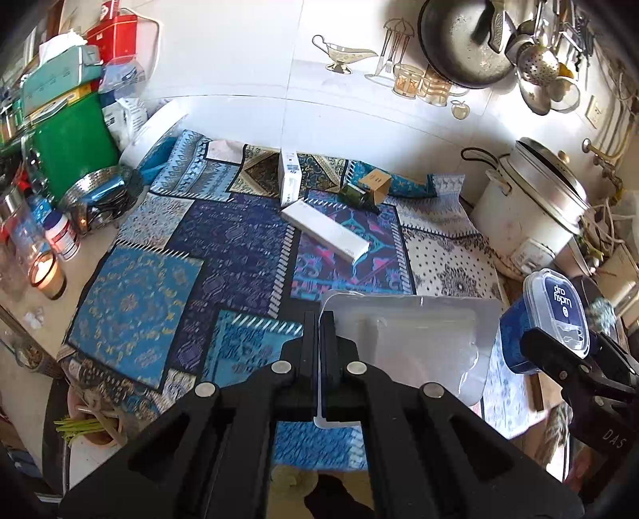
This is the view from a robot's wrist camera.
In this picture, how far from the camera is the spot at (239,255)?
Answer:
approx. 14.1 inches
Quick one: depth of the surface at (300,54)?
Answer:
approx. 14.2 inches
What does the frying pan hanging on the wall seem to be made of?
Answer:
It seems to be made of metal.
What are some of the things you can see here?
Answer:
There is a blue patterned table covering, a clear plastic tray, white boxes, a large white pot, a tub with a blue lid, a hanging frying pan, ladles and a black gripper.
what depth is the spot at (355,195) at
Answer:
approx. 18.4 inches
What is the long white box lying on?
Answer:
The blue patterned table covering
